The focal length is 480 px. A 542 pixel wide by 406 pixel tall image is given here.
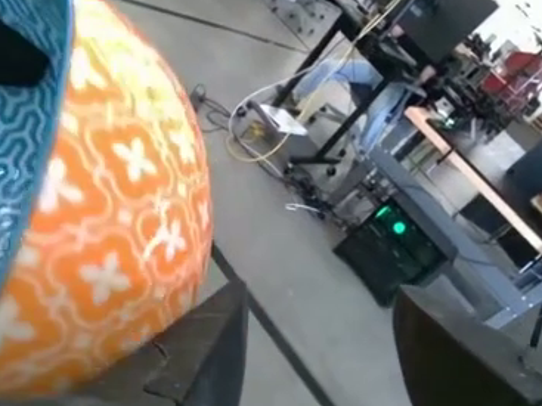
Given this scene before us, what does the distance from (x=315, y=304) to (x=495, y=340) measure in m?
2.500

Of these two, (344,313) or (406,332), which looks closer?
(406,332)

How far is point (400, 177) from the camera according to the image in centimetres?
313.4

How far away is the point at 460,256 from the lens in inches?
112.43

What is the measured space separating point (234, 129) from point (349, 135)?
3.135 ft

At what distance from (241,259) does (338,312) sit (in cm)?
65.0

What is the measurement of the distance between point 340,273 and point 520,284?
1073mm

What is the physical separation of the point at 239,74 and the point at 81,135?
405.2cm

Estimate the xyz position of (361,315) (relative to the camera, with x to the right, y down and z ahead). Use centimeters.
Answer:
(52.3, 64.9, 273.6)

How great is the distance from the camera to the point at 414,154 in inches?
148.48

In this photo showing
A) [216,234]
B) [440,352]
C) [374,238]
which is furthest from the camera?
[374,238]

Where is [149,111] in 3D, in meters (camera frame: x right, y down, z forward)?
(-0.026, -0.019, 0.103)

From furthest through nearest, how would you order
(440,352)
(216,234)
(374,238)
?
(374,238), (216,234), (440,352)

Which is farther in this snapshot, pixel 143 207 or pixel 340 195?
pixel 340 195

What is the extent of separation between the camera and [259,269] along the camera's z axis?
2422 millimetres

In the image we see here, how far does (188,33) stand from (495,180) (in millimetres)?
2573

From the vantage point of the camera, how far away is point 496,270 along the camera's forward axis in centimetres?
283.3

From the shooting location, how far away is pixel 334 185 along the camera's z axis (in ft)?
11.989

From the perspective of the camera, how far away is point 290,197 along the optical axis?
3.193 metres

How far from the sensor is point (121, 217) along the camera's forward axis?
0.094 metres

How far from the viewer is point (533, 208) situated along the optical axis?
117.29 inches

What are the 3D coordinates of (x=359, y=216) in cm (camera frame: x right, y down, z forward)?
(62.0, 9.5, 333.3)

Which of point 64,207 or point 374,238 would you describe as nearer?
point 64,207
